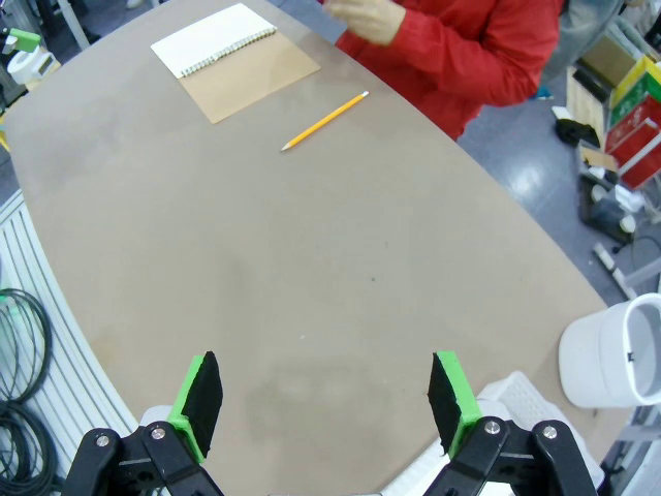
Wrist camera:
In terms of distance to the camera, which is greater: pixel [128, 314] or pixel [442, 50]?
pixel [442, 50]
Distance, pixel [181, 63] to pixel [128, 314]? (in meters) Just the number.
0.449
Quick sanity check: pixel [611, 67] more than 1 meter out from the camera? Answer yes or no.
yes
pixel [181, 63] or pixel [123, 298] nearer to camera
pixel [123, 298]
